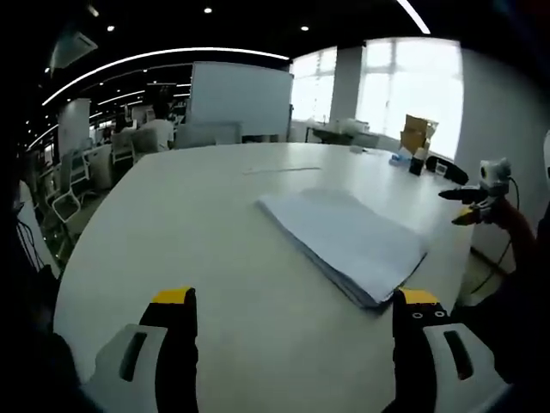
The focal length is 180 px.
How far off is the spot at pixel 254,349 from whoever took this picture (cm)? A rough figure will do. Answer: 12
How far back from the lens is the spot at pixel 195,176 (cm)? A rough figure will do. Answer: 48
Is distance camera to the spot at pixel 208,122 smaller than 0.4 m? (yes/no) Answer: No
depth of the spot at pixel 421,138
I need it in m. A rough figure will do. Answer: 1.22
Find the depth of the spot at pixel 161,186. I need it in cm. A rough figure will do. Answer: 40
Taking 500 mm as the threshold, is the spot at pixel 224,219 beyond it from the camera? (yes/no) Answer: No
